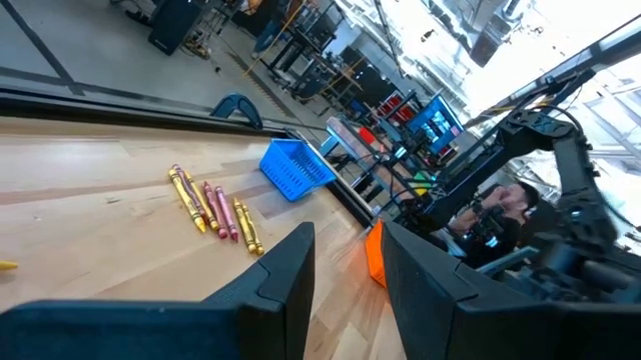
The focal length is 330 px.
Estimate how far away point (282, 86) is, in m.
4.721
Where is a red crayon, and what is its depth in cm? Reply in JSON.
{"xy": [205, 186], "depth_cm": 40.9}
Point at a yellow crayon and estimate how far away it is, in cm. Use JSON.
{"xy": [174, 176], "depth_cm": 37.7}
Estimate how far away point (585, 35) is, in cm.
294.7
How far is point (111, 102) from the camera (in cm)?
37.7
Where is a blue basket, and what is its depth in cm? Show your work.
Location: (292, 166)
Endpoints: (270, 145), (313, 188)
Size in the image = √((313 − 270)² + (188 − 145)²) = 61 px
Physical size ≈ 10.4 cm
Distance from the camera = focal length × physical size ÷ size in the image = 330 × 10.4 ÷ 61 = 56.3 cm
